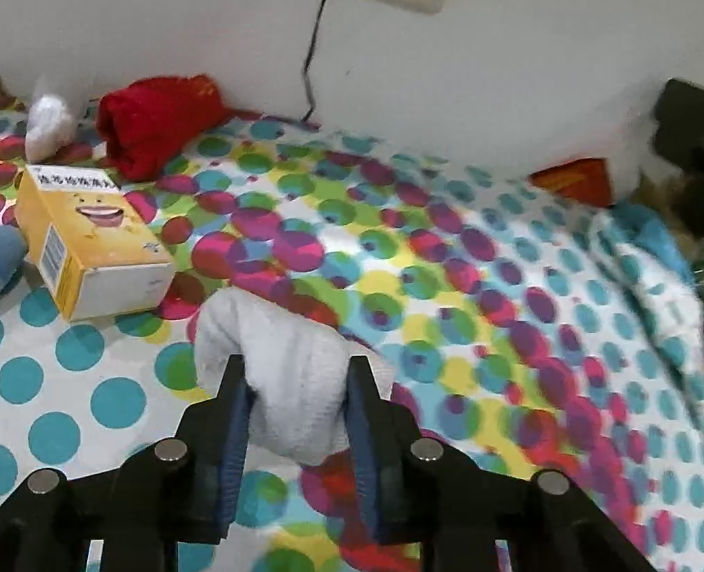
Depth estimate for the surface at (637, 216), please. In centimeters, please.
approx. 33.6 cm

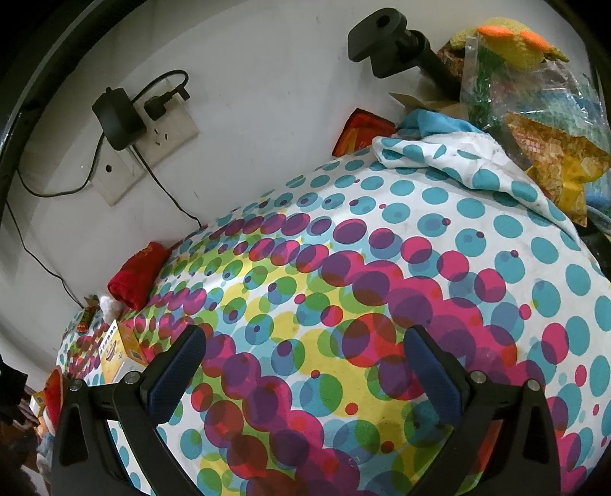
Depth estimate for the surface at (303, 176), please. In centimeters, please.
approx. 28.5 cm

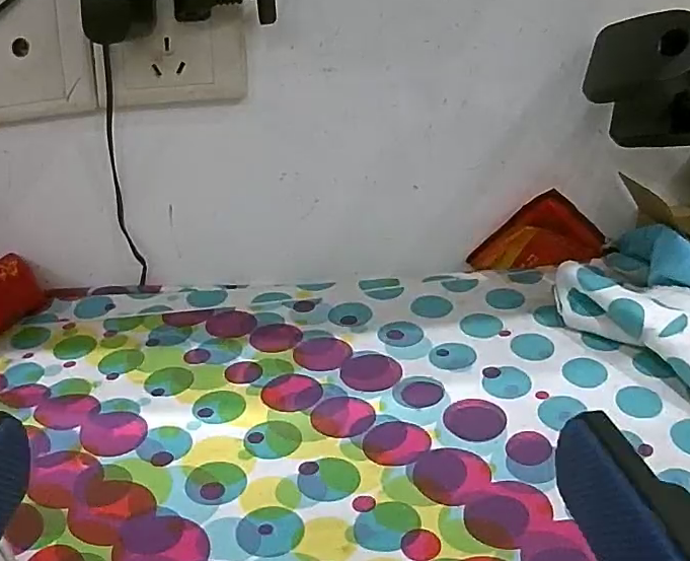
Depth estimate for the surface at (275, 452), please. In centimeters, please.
approx. 25.0 cm

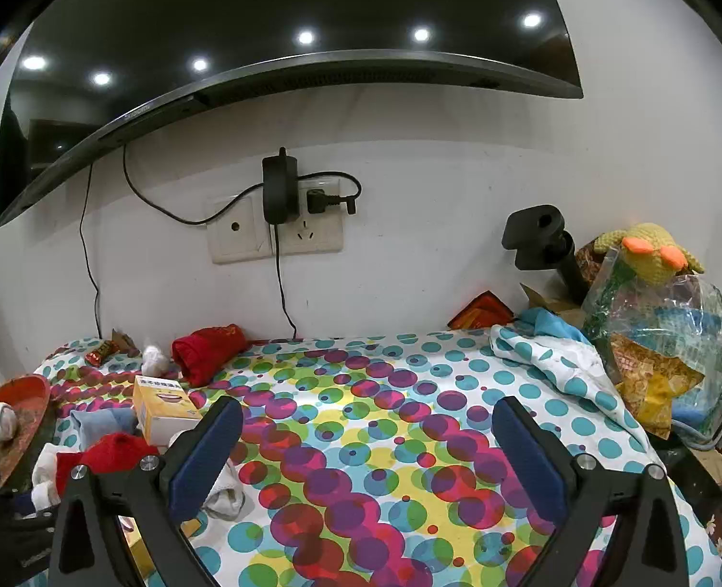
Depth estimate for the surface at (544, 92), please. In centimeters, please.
approx. 22.3 cm

